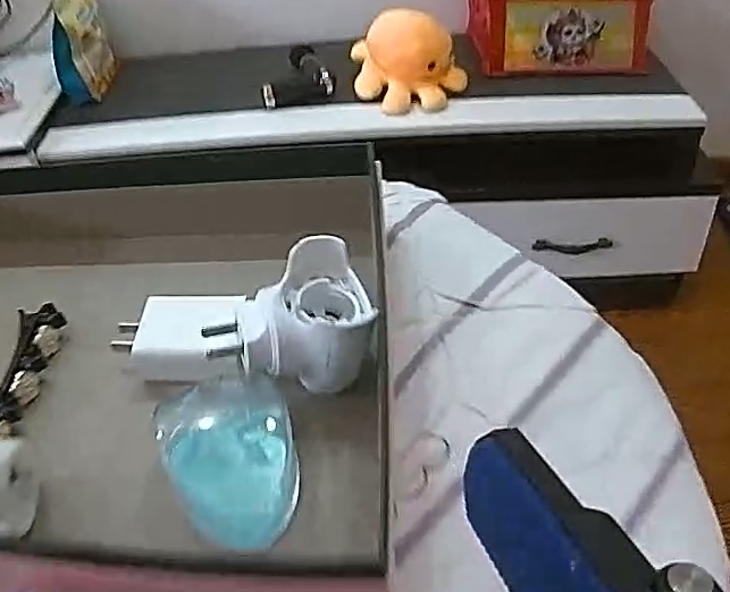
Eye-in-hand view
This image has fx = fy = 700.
Prompt: From this vantage point, how far off is the table at pixel [556, 368]?
Response: 323 mm

Prompt: From this vantage point, how far off is pixel [69, 485]?
Response: 277 mm

Prompt: From this vantage point, how far off is pixel [560, 501]?
Response: 94 mm

